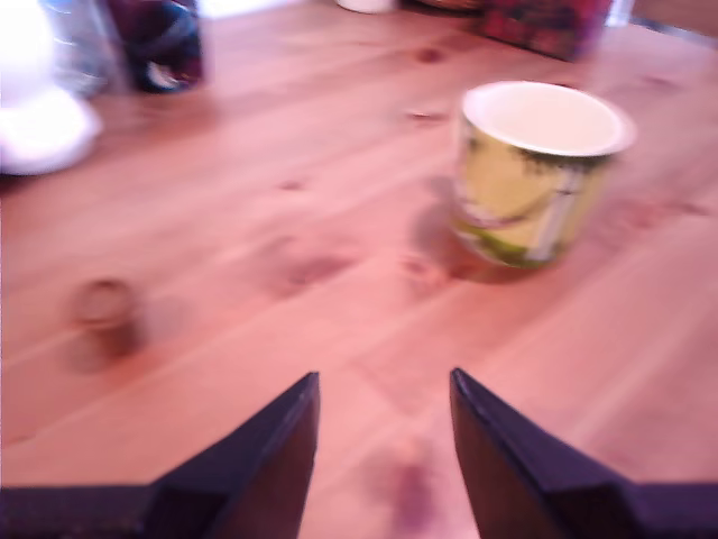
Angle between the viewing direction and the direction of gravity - 46°
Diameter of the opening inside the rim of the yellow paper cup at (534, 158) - 78 mm
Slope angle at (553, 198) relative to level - 85°
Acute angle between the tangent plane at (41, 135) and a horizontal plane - 64°
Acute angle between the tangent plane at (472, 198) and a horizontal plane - 85°
